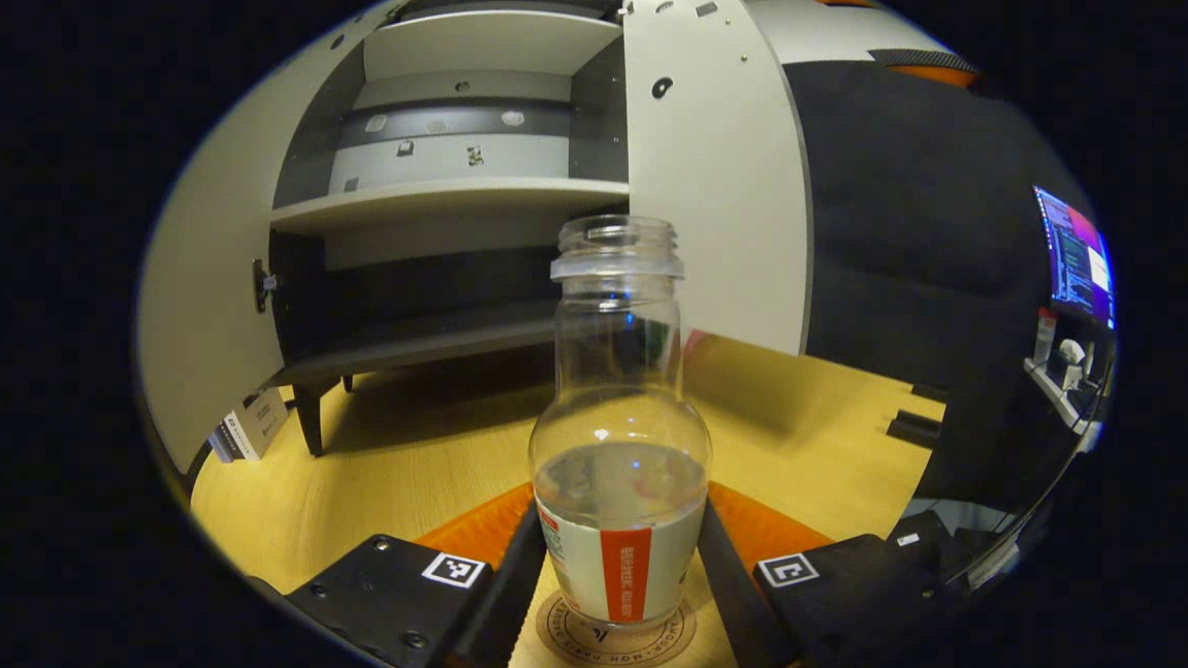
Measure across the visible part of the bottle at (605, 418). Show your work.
Real size ≈ 5.5 cm
Edges: (543, 413), (706, 428)
Apparent size = sqrt((706 - 543)^2 + (428 - 413)^2) = 164 px
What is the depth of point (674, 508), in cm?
9.3
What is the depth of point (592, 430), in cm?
9.5
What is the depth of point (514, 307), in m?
0.554
